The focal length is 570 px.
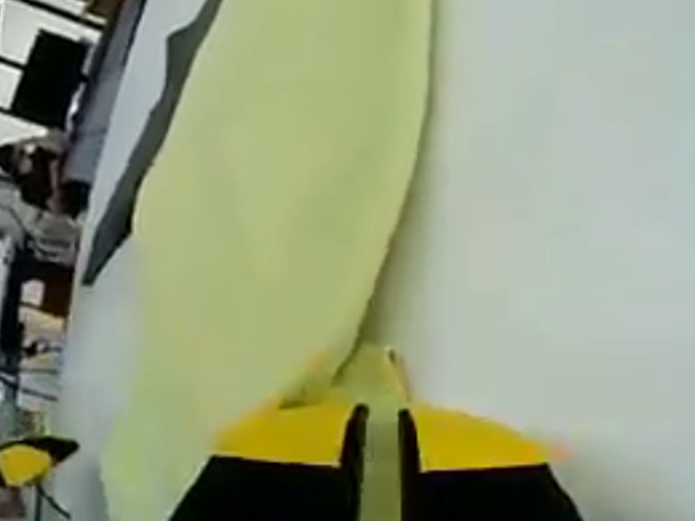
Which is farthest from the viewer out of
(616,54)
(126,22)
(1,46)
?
(1,46)

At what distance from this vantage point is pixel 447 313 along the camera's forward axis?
141 mm

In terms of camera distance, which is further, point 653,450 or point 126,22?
point 126,22

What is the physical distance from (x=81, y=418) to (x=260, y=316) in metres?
0.53

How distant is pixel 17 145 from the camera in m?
3.08

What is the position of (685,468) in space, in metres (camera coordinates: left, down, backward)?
(-0.057, 0.039, -0.081)

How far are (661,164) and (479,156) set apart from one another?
0.05m

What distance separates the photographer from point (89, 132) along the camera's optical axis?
2.61 m

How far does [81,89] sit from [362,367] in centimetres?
321.9

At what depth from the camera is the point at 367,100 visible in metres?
0.18

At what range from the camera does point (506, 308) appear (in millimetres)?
125

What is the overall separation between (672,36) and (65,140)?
11.091 feet

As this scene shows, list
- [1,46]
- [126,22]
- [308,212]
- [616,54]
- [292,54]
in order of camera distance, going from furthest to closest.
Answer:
[1,46]
[126,22]
[292,54]
[308,212]
[616,54]

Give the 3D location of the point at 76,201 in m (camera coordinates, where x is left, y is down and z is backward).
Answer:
(1.701, -0.306, -3.243)

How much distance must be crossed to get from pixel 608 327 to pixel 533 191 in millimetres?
38

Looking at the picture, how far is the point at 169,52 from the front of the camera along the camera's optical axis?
0.46m

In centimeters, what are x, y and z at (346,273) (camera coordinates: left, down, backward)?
(0.0, 0.4, -17.0)

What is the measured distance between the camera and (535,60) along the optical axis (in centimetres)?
12.9

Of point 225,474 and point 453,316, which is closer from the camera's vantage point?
point 225,474

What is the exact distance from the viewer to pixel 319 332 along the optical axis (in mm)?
174

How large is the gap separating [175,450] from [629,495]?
0.24 m

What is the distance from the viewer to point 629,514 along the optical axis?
8.7 centimetres

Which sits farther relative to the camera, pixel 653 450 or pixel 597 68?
pixel 597 68
